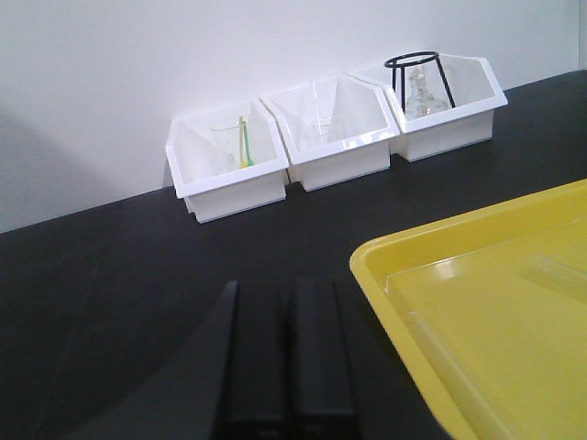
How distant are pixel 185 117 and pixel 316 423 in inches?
29.27

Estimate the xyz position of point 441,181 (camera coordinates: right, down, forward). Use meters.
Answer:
(0.200, -0.023, 0.576)

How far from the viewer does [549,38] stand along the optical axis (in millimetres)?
850

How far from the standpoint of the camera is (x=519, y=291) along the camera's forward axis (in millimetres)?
364

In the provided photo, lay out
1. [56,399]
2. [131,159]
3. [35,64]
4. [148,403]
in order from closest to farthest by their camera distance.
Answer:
[148,403], [56,399], [35,64], [131,159]

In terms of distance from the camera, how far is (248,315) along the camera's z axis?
98mm

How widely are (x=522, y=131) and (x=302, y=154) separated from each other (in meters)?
0.333

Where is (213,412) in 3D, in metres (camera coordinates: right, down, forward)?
(-0.010, 0.030, 0.065)

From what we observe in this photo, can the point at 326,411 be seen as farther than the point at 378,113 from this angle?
No

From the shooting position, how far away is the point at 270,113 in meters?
0.661

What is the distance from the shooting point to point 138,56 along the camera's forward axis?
72.9 centimetres

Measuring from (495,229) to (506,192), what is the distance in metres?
0.111

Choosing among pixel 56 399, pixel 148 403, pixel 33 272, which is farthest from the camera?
pixel 33 272

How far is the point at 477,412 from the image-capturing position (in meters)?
0.277

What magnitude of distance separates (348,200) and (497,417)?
1.131ft

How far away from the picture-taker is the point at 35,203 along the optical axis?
78.1 centimetres

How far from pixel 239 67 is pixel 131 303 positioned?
0.447 m

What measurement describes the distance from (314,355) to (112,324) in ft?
1.384

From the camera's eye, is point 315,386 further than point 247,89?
No

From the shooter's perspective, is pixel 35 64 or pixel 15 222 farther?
pixel 15 222

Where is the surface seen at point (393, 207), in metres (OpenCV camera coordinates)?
(0.131, 0.009, 0.543)

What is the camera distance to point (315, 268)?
46.3cm

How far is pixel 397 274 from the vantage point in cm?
41.8
